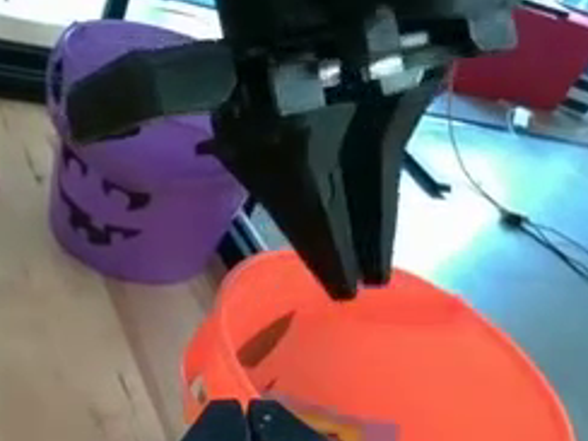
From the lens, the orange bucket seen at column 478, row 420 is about 34.5 centimetres away.
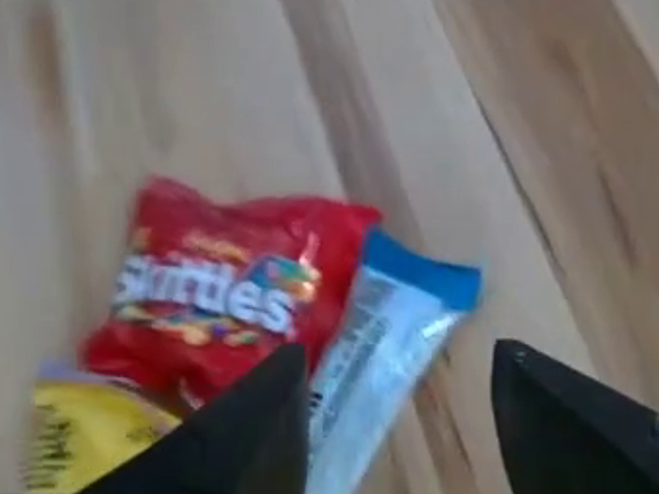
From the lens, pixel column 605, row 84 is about 16.4 centimetres away.
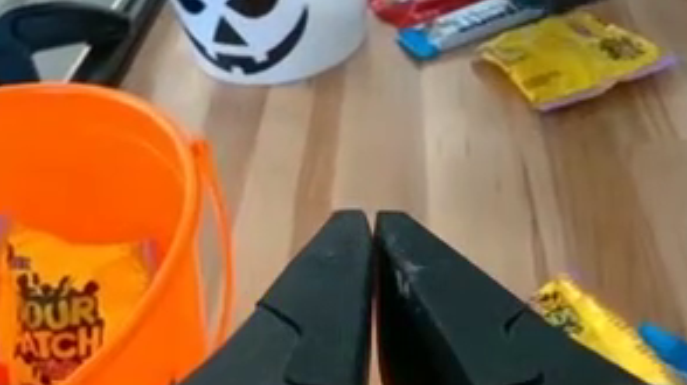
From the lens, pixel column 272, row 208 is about 35.5 centimetres away.
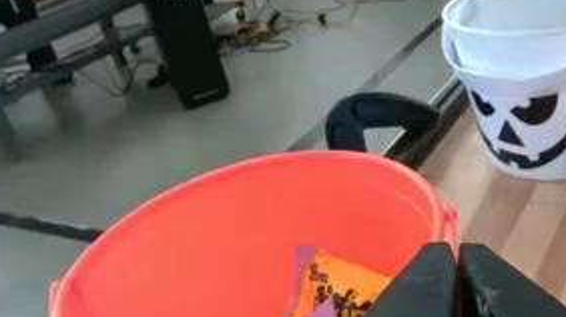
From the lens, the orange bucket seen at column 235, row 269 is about 32.2 centimetres away.
